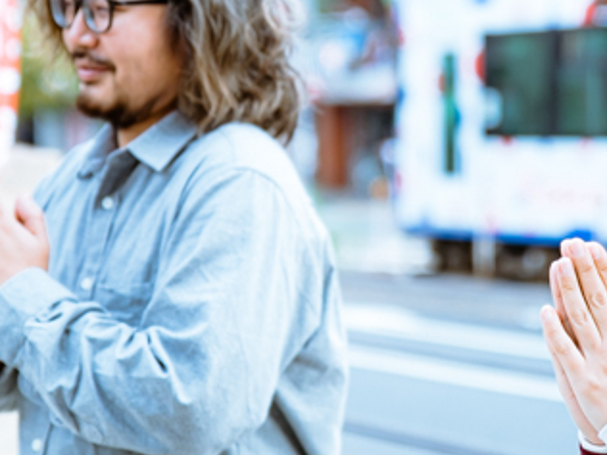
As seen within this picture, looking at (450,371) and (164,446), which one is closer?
(164,446)

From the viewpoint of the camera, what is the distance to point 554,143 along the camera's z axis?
1418cm

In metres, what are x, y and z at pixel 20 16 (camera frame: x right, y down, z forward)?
(-0.75, -0.56, 3.72)

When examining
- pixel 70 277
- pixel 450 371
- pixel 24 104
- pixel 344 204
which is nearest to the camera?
pixel 70 277

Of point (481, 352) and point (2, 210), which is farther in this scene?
point (481, 352)

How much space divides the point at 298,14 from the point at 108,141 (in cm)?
40

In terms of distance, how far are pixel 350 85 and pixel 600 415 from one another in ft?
115

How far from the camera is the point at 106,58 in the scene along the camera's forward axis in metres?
2.20

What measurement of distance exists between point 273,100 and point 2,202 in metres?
0.47

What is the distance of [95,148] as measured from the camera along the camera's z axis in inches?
92.7

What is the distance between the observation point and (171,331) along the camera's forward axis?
1892 millimetres

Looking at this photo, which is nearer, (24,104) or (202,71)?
(202,71)

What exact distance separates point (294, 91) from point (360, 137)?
36220 millimetres

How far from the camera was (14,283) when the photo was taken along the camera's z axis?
198cm

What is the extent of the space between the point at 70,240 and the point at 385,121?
3601 centimetres

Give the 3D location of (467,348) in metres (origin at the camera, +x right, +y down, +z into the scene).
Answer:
(1.26, 0.93, 10.73)

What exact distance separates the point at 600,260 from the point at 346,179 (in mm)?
38043

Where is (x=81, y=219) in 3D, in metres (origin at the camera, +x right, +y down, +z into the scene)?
(-0.35, -0.01, 2.26)

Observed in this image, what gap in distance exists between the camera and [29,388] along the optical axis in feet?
6.78

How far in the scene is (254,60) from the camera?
2.25 meters

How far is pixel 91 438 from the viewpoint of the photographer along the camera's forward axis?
6.25 feet

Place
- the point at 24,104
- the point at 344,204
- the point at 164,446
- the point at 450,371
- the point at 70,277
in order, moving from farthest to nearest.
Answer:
the point at 344,204 → the point at 24,104 → the point at 450,371 → the point at 70,277 → the point at 164,446

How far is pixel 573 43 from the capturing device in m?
13.7
